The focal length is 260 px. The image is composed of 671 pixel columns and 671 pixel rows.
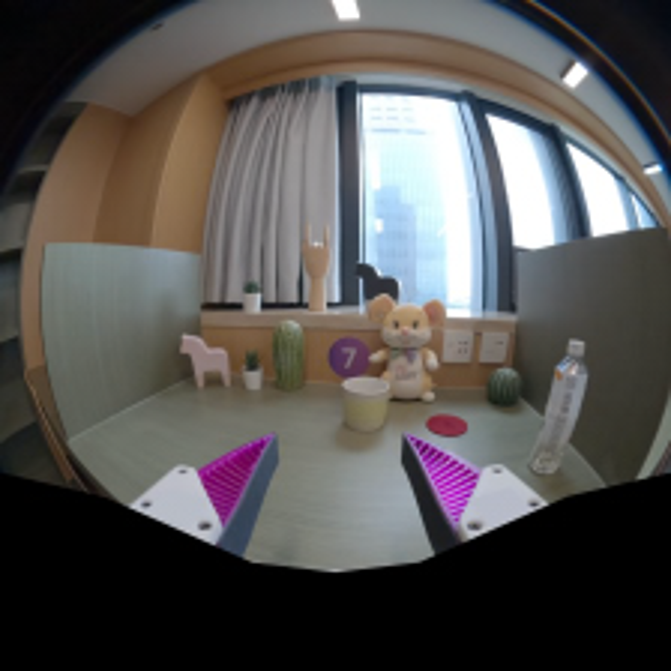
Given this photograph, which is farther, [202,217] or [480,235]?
[480,235]

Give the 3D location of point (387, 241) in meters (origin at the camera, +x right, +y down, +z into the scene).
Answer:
(0.266, -0.483, 1.280)

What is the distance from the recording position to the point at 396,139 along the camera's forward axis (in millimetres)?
1166

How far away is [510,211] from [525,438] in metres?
1.183

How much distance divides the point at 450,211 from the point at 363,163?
535mm

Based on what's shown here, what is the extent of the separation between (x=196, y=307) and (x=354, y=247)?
2.468ft

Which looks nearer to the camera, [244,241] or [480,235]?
[244,241]

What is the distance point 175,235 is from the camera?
895 mm

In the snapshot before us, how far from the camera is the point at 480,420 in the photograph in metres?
0.490

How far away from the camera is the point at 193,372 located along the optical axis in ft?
2.521

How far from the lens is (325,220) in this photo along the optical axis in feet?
3.369

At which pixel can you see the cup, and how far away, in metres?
(366,402), 0.464 metres

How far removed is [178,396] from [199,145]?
1.139 m

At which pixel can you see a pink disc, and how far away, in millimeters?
(447,426), 475 millimeters

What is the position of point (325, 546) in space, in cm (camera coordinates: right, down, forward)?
(-1.3, 23.3, 21.5)

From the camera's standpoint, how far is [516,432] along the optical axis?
0.414m

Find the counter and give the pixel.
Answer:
[301, 480]

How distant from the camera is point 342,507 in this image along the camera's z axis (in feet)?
0.924

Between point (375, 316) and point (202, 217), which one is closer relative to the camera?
point (375, 316)

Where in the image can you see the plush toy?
(408, 345)

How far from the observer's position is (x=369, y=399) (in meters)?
0.462

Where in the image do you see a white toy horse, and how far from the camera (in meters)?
(205, 363), 0.672 meters

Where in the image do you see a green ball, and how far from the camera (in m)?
[504, 384], 0.531 m
